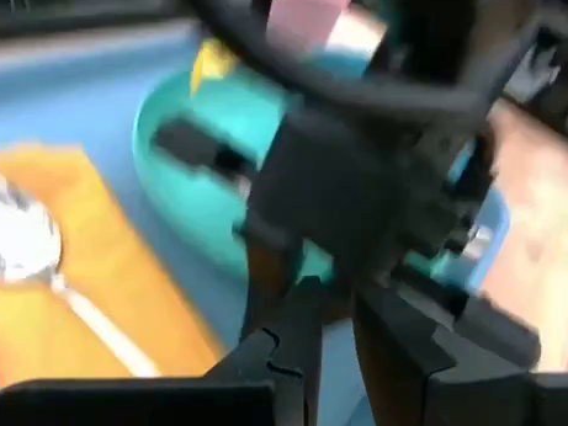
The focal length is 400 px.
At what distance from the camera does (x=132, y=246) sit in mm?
223

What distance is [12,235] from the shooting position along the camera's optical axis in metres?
0.208

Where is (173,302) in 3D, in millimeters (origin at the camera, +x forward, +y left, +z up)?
(210, 58, -47)

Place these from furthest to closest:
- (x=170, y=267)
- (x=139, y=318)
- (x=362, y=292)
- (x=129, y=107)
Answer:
1. (x=129, y=107)
2. (x=170, y=267)
3. (x=139, y=318)
4. (x=362, y=292)

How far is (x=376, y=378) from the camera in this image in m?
0.083

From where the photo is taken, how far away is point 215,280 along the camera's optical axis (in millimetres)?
236

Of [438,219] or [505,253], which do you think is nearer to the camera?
[438,219]

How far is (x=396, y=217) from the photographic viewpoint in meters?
0.104

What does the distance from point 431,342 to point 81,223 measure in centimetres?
20.3

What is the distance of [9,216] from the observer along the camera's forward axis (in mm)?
214

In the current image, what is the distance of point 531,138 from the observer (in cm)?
53.6

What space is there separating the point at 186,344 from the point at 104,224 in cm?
8.2

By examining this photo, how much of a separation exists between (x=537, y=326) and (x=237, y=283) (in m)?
0.233

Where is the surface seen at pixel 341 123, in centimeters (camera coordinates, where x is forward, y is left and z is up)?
(10.5, -1.5, 2.4)

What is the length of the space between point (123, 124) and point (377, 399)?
0.940 feet

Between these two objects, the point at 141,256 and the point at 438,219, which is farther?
the point at 141,256

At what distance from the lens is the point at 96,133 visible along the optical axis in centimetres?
29.3

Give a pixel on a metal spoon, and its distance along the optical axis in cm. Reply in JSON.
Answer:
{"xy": [15, 239], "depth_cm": 20.7}
